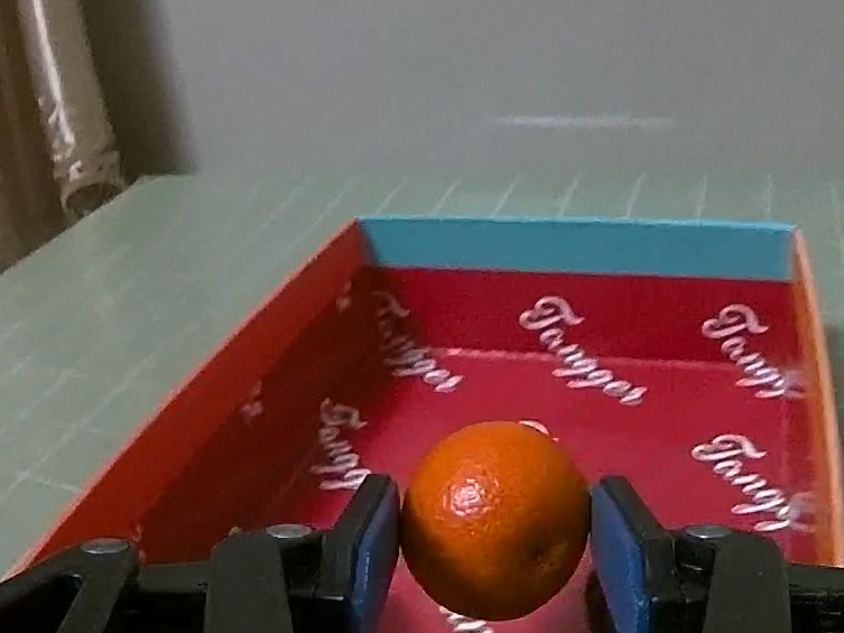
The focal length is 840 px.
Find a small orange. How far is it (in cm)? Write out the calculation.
Location: (494, 523)
Endpoints: (495, 421), (495, 620)
Apparent size = 620 - 421 = 199 px
True size ≈ 3.5 cm
Distance from the camera = focal length · true size / apparent size = 840 · 3.5 / 199 = 14.8 cm
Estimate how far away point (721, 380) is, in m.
0.300
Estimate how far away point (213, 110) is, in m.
0.651
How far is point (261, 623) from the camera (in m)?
0.080
